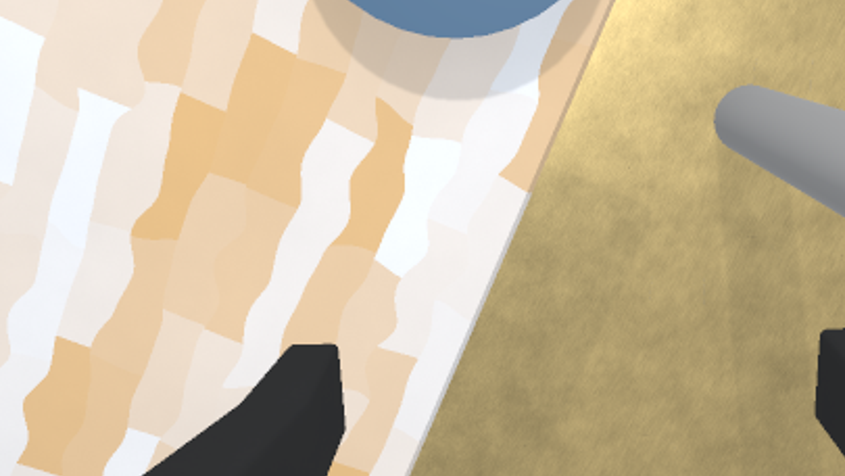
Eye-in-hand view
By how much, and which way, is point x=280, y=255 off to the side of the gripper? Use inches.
4 inches to the left
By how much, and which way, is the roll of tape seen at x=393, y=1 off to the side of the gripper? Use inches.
2 inches to the left
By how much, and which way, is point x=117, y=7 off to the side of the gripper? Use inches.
6 inches to the left
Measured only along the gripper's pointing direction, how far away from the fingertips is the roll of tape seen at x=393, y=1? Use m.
0.11 meters
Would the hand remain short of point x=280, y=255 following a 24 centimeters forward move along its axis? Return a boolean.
false
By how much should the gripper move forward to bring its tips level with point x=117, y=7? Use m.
0.13 meters
